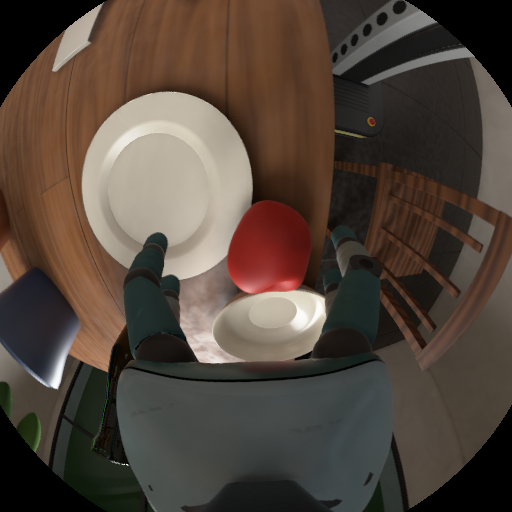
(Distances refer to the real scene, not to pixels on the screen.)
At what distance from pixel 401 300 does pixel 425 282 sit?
0.428 m

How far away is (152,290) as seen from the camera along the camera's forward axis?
0.198ft

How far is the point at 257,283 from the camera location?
15.6 centimetres

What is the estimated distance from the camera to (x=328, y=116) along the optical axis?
146mm

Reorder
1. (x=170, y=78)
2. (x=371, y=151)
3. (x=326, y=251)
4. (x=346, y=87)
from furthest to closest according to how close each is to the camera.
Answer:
(x=326, y=251) → (x=371, y=151) → (x=346, y=87) → (x=170, y=78)

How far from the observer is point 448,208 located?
3.255 ft

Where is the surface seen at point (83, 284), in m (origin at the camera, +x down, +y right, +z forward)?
(0.061, -0.369, 0.251)

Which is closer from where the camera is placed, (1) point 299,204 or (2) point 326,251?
(1) point 299,204

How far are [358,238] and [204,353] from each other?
1212mm

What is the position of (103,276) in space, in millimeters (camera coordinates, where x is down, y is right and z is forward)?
(38, -279, 242)

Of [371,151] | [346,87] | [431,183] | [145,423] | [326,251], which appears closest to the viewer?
[145,423]

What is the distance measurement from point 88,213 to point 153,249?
0.203 meters

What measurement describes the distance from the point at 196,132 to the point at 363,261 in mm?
180

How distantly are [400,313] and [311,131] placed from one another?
0.607 meters

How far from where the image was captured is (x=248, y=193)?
0.177 meters

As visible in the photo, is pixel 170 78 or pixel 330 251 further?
pixel 330 251

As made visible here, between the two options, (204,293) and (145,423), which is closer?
(145,423)

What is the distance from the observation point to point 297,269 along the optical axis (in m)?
0.161

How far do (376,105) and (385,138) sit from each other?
1.263ft

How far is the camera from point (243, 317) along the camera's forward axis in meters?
0.281

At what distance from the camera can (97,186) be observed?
0.154 meters

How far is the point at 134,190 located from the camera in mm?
173

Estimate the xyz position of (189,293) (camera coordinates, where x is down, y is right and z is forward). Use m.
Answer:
(0.059, -0.105, 0.263)
